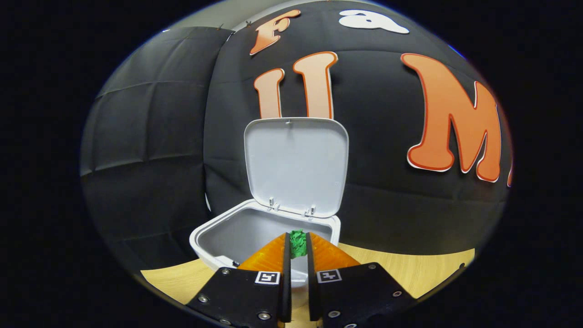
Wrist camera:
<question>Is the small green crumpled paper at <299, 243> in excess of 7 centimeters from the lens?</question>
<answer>Yes</answer>
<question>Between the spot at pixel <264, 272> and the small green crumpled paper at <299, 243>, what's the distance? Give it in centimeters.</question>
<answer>Approximately 6.8 centimeters</answer>
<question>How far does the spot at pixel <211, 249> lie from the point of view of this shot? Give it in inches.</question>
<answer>Approximately 8.0 inches</answer>
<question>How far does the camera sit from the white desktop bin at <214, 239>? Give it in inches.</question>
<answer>Approximately 8.5 inches</answer>
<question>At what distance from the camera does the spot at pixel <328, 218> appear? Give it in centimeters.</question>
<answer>Approximately 26.4 centimeters</answer>
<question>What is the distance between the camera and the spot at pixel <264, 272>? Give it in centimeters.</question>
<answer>Approximately 6.4 centimeters</answer>
